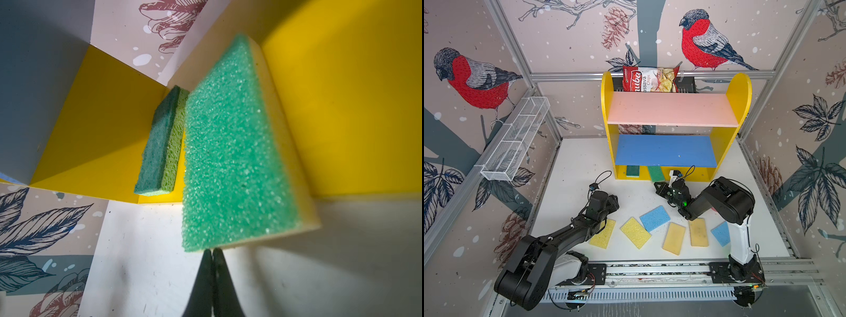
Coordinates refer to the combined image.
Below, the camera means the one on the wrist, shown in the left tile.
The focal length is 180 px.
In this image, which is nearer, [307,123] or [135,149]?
[307,123]

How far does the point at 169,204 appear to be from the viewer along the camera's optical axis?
0.198 metres

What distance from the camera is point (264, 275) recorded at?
9.2 cm

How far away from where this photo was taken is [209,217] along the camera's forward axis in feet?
0.317

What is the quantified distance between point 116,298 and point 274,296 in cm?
27.4

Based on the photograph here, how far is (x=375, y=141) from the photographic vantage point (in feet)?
0.203

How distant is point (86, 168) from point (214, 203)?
0.713 feet

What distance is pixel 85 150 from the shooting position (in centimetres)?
23.9

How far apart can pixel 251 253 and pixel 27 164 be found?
0.756 ft

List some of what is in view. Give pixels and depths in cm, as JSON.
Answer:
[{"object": "light green sponge", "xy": [235, 153], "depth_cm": 9.3}, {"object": "dark green sponge", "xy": [157, 148], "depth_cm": 19.6}]

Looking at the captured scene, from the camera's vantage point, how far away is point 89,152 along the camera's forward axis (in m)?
0.241

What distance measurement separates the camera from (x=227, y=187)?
3.59 inches

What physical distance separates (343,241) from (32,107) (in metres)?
0.239

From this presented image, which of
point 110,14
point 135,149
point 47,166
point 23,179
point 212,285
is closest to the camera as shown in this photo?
point 212,285

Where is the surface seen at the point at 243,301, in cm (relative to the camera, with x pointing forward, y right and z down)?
(9.8, 1.8, 7.3)

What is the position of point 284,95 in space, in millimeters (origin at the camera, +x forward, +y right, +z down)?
(97, 40, -32)

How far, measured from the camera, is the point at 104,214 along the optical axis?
604mm

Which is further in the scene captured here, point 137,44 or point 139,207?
point 137,44
